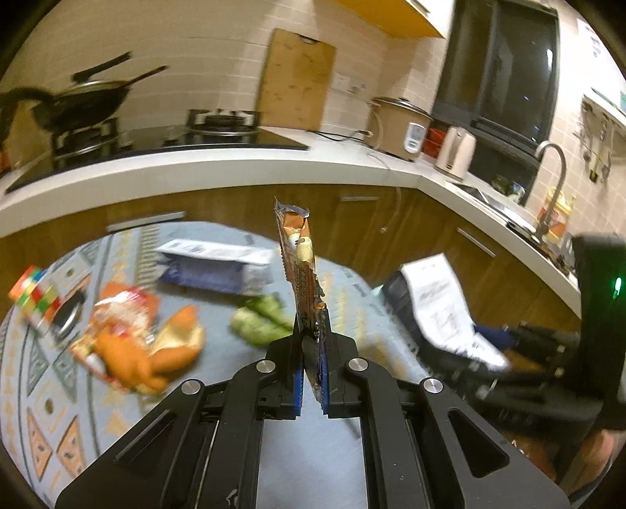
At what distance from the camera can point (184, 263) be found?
0.769 feet

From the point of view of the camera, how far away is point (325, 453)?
0.150 metres

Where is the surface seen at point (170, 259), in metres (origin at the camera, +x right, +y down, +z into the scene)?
(-0.155, -0.001, 0.231)

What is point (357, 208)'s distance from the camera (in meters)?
0.635

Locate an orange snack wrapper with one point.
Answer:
[299, 266]

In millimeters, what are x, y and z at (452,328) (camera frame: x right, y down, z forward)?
(109, 53, 160)

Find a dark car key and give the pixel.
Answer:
(69, 313)

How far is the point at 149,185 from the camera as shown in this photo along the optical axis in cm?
29.9

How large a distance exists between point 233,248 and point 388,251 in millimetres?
712

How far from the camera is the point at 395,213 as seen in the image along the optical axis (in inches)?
29.85

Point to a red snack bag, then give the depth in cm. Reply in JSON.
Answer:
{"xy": [125, 309], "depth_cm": 18.6}

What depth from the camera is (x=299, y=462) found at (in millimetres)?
142

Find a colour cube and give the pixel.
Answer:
(35,300)

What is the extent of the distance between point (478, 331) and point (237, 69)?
3.375 ft

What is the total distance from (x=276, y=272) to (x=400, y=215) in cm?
60.0

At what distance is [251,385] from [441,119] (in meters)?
1.517

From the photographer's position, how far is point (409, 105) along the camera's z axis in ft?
2.439

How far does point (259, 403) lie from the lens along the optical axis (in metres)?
0.065

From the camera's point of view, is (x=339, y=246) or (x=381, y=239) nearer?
(x=339, y=246)

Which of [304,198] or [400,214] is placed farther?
[400,214]

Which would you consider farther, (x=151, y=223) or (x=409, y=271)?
(x=151, y=223)
